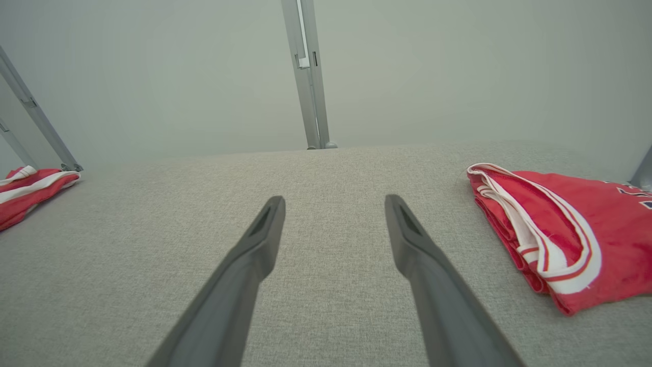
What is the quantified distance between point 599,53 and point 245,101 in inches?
33.43

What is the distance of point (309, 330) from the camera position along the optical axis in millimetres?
196

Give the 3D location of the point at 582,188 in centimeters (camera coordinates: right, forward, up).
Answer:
(27.1, 25.2, -0.6)

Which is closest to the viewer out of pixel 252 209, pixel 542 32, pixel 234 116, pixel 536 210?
pixel 536 210

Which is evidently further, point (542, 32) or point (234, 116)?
point (234, 116)

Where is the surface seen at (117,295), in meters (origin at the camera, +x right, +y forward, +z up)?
(-0.205, 0.239, -0.111)

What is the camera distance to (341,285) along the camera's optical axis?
22.2cm

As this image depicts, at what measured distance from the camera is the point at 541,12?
499mm

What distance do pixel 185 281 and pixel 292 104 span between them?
1.733 ft

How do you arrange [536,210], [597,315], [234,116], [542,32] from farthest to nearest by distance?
1. [234,116]
2. [542,32]
3. [536,210]
4. [597,315]

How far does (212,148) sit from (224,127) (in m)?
0.090

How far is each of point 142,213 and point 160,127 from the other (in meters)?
0.532

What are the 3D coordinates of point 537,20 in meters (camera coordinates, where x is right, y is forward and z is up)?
(0.450, 0.507, 0.346)

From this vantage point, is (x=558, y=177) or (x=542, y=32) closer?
(x=558, y=177)

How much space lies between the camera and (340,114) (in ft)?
2.218

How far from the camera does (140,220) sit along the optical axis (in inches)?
13.12

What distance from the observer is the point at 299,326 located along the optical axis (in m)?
0.198

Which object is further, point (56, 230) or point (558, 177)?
point (56, 230)

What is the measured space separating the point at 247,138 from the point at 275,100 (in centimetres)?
15.2

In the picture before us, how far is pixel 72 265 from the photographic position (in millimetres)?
280

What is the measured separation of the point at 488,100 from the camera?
0.605m

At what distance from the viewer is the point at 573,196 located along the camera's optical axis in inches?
9.68

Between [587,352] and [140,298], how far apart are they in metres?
0.367
